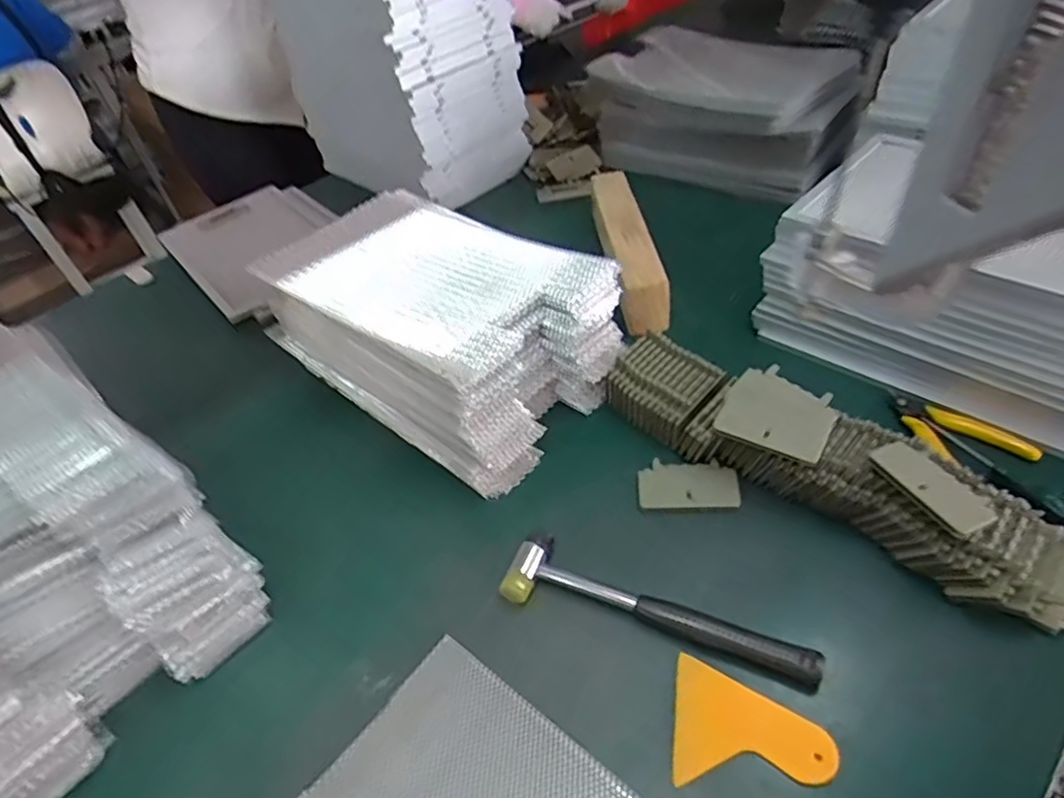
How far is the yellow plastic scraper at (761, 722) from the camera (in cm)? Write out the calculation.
Endpoints: (671, 755), (841, 755)
True size ≈ 11.2 cm
Size in the image = 841 - 671 = 170 px
Focal length ≈ 640 px
Depth = focal length * true size / size in the image = 640 * 11.2 / 170 = 42.2 cm
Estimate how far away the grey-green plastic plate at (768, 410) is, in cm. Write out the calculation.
Endpoints: (726, 392), (830, 435)
True size ≈ 9.5 cm
Size in the image = sqrt((830 - 726)^2 + (435 - 392)^2) = 113 px
Depth = focal length * true size / size in the image = 640 * 9.5 / 113 = 53.8 cm
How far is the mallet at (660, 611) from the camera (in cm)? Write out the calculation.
Endpoints: (511, 564), (826, 660)
True size ≈ 25.4 cm
Size in the image = sqrt((826 - 511)^2 + (660 - 564)^2) = 329 px
Depth = focal length * true size / size in the image = 640 * 25.4 / 329 = 49.4 cm
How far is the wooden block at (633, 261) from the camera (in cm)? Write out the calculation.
Endpoints: (606, 172), (656, 333)
True size ≈ 21.0 cm
Size in the image = sqrt((656 - 606)^2 + (333 - 172)^2) = 169 px
Depth = focal length * true size / size in the image = 640 * 21.0 / 169 = 79.5 cm
